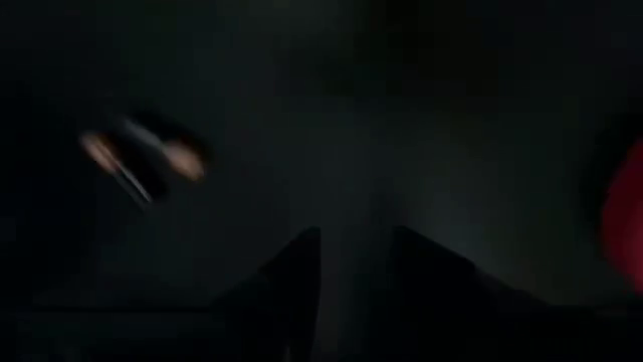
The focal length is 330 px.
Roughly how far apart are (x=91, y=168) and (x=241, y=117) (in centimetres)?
11.5

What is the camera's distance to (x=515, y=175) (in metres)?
0.171

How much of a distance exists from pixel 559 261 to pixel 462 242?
57mm

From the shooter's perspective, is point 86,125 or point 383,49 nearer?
point 383,49

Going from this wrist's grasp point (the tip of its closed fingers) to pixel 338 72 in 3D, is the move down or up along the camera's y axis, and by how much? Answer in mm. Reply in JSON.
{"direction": "up", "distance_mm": 72}

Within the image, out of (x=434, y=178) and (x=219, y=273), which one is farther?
(x=219, y=273)

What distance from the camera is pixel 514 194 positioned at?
176mm

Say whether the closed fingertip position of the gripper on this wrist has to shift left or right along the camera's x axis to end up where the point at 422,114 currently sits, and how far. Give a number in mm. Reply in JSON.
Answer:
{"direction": "right", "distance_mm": 39}

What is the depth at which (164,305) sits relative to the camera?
26.6cm

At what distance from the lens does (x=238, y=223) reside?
214 millimetres

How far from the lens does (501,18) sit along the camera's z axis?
5.45 inches

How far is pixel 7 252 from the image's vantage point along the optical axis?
0.872 ft

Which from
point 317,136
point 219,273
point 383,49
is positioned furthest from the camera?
point 219,273

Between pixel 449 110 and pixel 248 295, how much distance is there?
0.137 m

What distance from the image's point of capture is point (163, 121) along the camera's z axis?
0.186m

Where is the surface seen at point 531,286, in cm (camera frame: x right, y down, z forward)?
(13.1, 6.6, 20.2)

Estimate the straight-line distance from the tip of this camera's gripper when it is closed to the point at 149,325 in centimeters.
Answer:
8.1

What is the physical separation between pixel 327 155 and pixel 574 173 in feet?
0.420

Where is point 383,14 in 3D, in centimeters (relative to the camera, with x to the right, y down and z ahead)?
(2.7, -7.5, 14.5)

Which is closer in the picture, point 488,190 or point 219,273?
point 488,190

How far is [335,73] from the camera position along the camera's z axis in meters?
0.160

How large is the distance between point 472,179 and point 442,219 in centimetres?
3.0

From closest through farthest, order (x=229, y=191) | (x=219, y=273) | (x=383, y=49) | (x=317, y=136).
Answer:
(x=383, y=49) < (x=317, y=136) < (x=229, y=191) < (x=219, y=273)

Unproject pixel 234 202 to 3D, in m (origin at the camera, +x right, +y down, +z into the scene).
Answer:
(-0.057, 0.013, 0.207)

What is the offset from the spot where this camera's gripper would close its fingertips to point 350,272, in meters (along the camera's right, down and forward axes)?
(0.007, 0.042, 0.110)

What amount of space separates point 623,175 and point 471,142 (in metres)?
0.075

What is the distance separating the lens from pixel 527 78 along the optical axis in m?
0.148
